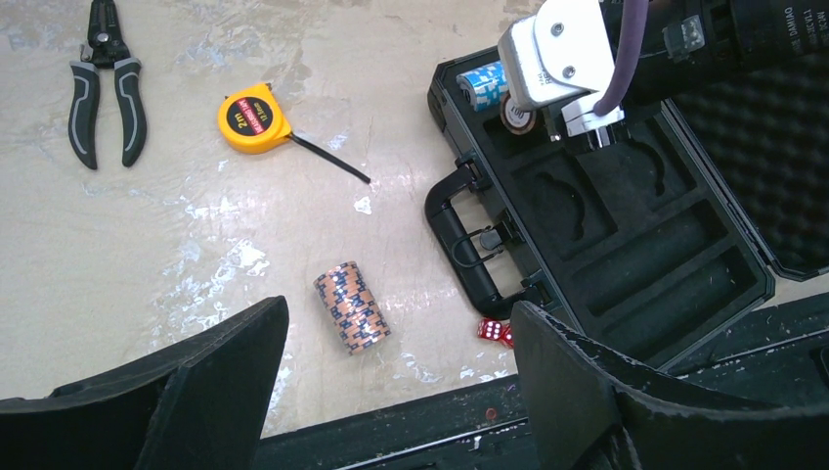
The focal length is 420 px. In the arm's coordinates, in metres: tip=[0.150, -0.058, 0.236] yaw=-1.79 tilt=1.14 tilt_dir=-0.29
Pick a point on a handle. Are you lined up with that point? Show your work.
Handle: at (128, 68)
Going straight down, the gripper lands at: (371, 338)
Error right in the picture: about -0.231 m
Error up in the picture: about 0.237 m
Picture right, in the arm's axes = (cos(yaw), sin(yaw)) = (cos(-1.79), sin(-1.79)) = (-0.217, -0.976)
Picture up, in the arm's axes = (-sin(yaw), cos(yaw)) = (0.976, -0.217)
Move = error right * picture right + error up * picture up = -0.231 * (-0.217, -0.976) + 0.237 * (0.976, -0.217) = (0.281, 0.174) m
New position = tip + move = (0.150, -0.058) + (0.281, 0.174) = (0.431, 0.116) m
Distance to move = sqrt(0.281^2 + 0.174^2) = 0.331 m
Lined up (within 0.02 m)? 0.331 >= 0.02, so no
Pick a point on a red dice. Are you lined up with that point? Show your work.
Red dice: at (491, 328)
Going straight down, the gripper lands at: (371, 338)
Error right in the picture: about 0.105 m
Error up in the picture: about 0.011 m
Picture right, in the arm's axes = (cos(yaw), sin(yaw)) = (cos(-1.79), sin(-1.79)) = (-0.217, -0.976)
Picture up, in the arm's axes = (-sin(yaw), cos(yaw)) = (0.976, -0.217)
Move = error right * picture right + error up * picture up = 0.105 * (-0.217, -0.976) + 0.011 * (0.976, -0.217) = (-0.012, -0.105) m
New position = tip + move = (0.150, -0.058) + (-0.012, -0.105) = (0.138, -0.163) m
Distance to move = sqrt((-0.012)^2 + (-0.105)^2) = 0.106 m
Lined up (within 0.02 m)? 0.106 >= 0.02, so no
